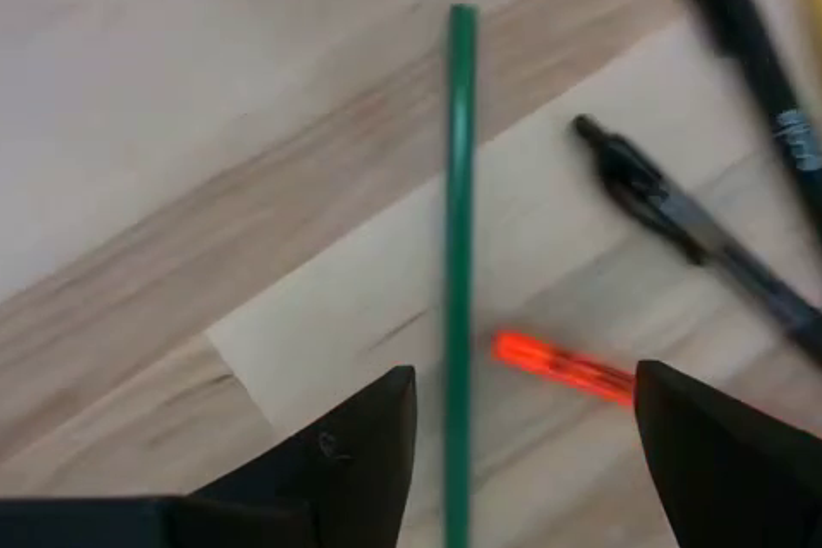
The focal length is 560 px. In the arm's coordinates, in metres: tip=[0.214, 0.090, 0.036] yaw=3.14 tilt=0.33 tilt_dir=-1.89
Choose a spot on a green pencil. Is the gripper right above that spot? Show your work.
Green pencil: at (459, 286)
Spot straight below the gripper: (493, 354)
Gap right in the picture ≈ -0.009 m
Gap up in the picture ≈ 0.018 m
Picture right, in the arm's axes = (cos(yaw), sin(yaw)) = (cos(3.14), sin(3.14)) = (-1.000, 0.002)
Picture up, in the arm's axes = (-sin(yaw), cos(yaw)) = (-0.002, -1.000)
Move = gap right × picture right + gap up × picture up = -0.009 × (-1.000, 0.002) + 0.018 × (-0.002, -1.000) = (0.009, -0.018) m
Goal = tip + move = (0.214, 0.090) + (0.009, -0.018) = (0.223, 0.072) m
Distance to move = √(0.009² + (-0.018)²) = 0.02012 m
Lined up (within 0.02 m)? 0.02012 ≥ 0.02, so no
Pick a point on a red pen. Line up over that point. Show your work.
Red pen: at (562, 370)
Spot straight below the gripper: (493, 354)
Gap right in the picture ≈ 0.019 m
Gap up in the picture ≈ -0.005 m
Picture right, in the arm's axes = (cos(yaw), sin(yaw)) = (cos(3.14), sin(3.14)) = (-1.000, 0.002)
Picture up, in the arm's axes = (-sin(yaw), cos(yaw)) = (-0.002, -1.000)
Move = gap right × picture right + gap up × picture up = 0.019 × (-1.000, 0.002) + (-0.005) × (-0.002, -1.000) = (-0.019, 0.005) m
Goal = tip + move = (0.214, 0.090) + (-0.019, 0.005) = (0.195, 0.095) m
Distance to move = √((-0.019)² + 0.005²) = 0.01965 m
Lined up already (within 0.02 m)? 0.01965 < 0.02, so yes
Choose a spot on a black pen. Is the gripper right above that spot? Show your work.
Black pen: at (730, 265)
Spot straight below the gripper: (493, 354)
Gap right in the picture ≈ 0.067 m
Gap up in the picture ≈ 0.024 m
Picture right, in the arm's axes = (cos(yaw), sin(yaw)) = (cos(3.14), sin(3.14)) = (-1.000, 0.002)
Picture up, in the arm's axes = (-sin(yaw), cos(yaw)) = (-0.002, -1.000)
Move = gap right × picture right + gap up × picture up = 0.067 × (-1.000, 0.002) + 0.024 × (-0.002, -1.000) = (-0.067, -0.024) m
Goal = tip + move = (0.214, 0.090) + (-0.067, -0.024) = (0.147, 0.066) m
Distance to move = √((-0.067)² + (-0.024)²) = 0.071 m
Lined up (within 0.02 m)? 0.071 ≥ 0.02, so no
